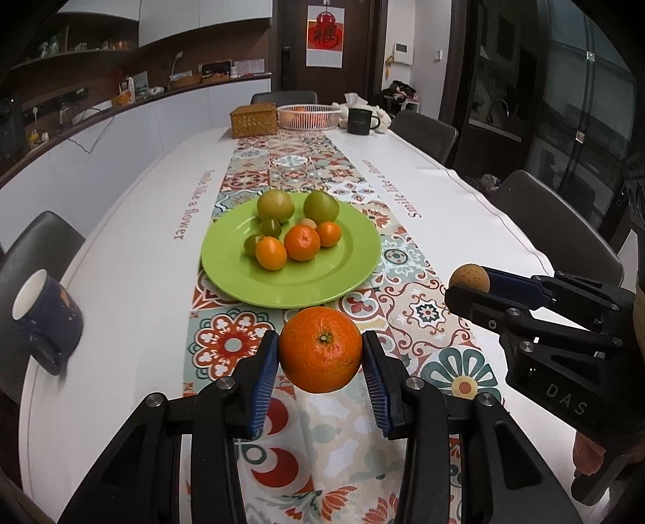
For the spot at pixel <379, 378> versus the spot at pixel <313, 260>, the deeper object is the spot at pixel <313, 260>.
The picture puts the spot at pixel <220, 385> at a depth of 74 mm.
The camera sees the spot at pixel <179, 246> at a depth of 312 mm.
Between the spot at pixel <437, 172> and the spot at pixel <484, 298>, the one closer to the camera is the spot at pixel <484, 298>.
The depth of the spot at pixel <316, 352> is 96 mm.
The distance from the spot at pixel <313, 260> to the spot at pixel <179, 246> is 194 mm.
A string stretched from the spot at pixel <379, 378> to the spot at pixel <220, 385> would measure 56 mm.
